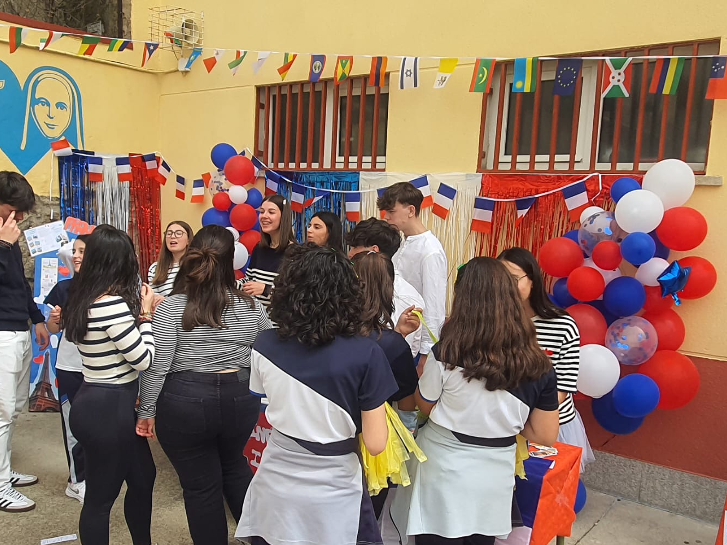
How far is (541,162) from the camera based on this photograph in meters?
4.39

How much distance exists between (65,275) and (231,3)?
2.89 m

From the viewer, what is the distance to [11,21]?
577 centimetres

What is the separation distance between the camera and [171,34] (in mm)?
6388

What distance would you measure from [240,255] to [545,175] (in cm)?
242

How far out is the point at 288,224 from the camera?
4.49 m

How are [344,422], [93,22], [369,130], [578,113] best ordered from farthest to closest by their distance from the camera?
[93,22]
[369,130]
[578,113]
[344,422]

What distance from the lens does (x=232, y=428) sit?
2.85 metres

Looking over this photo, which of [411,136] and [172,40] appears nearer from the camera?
[411,136]

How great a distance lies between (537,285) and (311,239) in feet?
5.53

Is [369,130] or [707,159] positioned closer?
[707,159]

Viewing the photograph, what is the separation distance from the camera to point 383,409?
7.03ft

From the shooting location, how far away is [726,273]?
3.71m

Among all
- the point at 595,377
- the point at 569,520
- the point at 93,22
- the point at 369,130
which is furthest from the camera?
the point at 93,22

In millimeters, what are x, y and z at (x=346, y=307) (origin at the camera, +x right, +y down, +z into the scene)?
(-58, 117, 2145)

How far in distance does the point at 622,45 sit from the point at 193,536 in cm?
367

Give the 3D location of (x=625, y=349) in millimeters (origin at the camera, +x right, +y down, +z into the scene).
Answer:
(1431, 423, 3535)

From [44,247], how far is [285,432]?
13.2 feet

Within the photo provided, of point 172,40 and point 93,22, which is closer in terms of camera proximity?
point 172,40

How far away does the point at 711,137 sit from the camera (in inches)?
147

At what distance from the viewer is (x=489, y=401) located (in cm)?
227

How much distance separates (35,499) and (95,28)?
247 inches

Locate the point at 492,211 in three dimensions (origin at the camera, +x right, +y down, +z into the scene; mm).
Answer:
(876, -417, 4398)
